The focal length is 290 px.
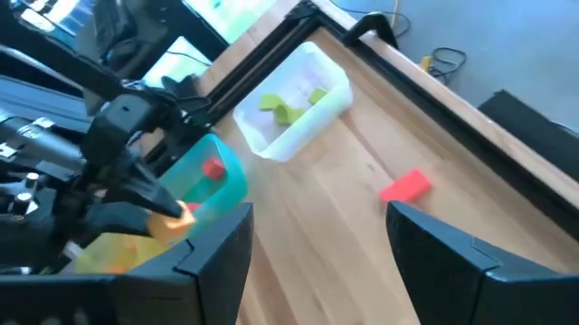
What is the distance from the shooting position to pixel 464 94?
126.1 centimetres

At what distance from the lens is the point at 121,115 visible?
23.1 centimetres

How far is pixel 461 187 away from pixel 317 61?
31.9cm

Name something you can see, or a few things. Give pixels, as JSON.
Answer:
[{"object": "clear tray", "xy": [294, 99]}]

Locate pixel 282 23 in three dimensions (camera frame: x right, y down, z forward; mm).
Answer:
(-25, -297, 623)

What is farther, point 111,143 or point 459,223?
point 459,223

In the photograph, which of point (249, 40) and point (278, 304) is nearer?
point (278, 304)

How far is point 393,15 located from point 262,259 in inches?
62.99

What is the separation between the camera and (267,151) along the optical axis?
46.4 centimetres

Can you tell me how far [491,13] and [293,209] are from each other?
145.4 cm

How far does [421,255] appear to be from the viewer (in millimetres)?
82

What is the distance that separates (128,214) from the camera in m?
0.297

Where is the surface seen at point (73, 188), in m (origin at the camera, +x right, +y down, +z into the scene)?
(-0.185, 0.021, 0.244)

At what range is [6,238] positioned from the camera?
204mm

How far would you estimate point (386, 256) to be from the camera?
377mm

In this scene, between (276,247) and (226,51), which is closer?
(276,247)

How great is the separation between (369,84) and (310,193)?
0.205m

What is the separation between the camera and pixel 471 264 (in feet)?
0.203
